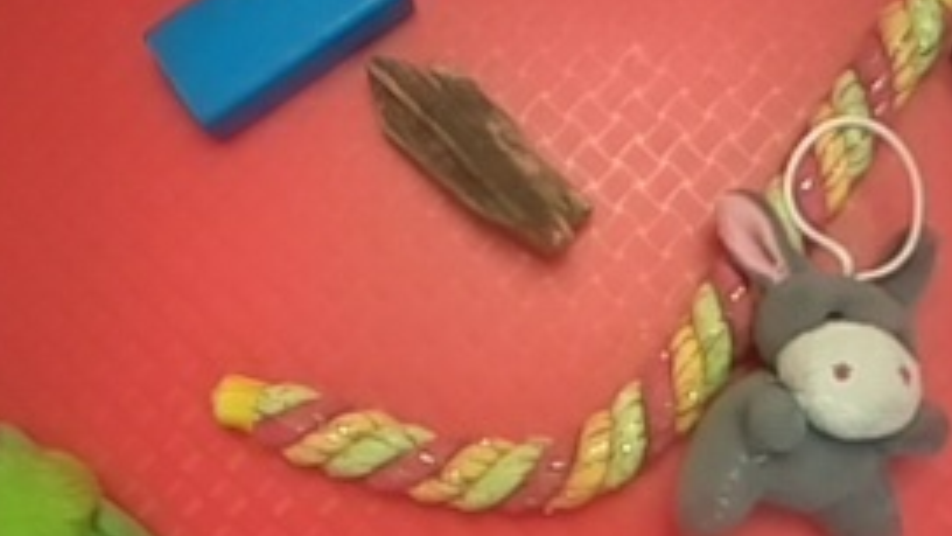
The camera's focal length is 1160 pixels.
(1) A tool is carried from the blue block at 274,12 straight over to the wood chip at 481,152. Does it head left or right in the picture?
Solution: right
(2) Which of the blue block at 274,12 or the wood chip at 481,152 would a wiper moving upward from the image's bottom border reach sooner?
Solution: the wood chip
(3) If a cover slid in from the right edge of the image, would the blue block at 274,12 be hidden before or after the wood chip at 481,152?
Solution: after
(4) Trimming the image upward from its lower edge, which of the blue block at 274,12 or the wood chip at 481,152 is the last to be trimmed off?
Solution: the blue block
